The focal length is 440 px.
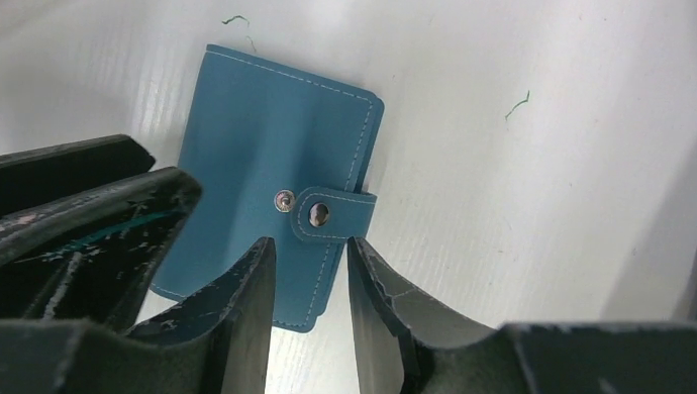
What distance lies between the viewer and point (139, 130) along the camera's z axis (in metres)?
0.180

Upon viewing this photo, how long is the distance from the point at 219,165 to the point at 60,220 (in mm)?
89

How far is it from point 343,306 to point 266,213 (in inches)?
2.63

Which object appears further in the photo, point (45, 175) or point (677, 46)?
point (677, 46)

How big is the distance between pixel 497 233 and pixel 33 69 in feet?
0.726

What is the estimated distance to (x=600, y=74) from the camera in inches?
8.63

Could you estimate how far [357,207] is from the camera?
18.3 centimetres

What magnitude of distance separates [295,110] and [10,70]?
0.117m

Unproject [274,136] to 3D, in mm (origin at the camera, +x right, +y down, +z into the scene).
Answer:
(-30, -24, 176)

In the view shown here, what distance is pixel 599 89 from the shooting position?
8.69 inches

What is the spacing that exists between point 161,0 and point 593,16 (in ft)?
0.642

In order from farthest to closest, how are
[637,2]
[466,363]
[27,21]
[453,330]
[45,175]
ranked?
[637,2], [27,21], [45,175], [453,330], [466,363]

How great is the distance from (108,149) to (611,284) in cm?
25.0

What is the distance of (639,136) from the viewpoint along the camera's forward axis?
0.755 feet

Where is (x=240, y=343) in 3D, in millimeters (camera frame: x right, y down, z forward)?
(-21, 28, 83)

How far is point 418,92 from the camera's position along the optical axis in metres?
0.202

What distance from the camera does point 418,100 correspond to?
0.666 ft

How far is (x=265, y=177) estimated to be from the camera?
0.177m

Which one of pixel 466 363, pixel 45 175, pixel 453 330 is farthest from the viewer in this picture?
pixel 45 175

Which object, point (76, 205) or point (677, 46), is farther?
point (677, 46)

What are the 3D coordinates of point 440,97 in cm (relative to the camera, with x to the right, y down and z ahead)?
(4.2, -4.6, 20.5)

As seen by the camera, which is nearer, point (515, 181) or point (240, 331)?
point (240, 331)

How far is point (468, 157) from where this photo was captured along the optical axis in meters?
0.213
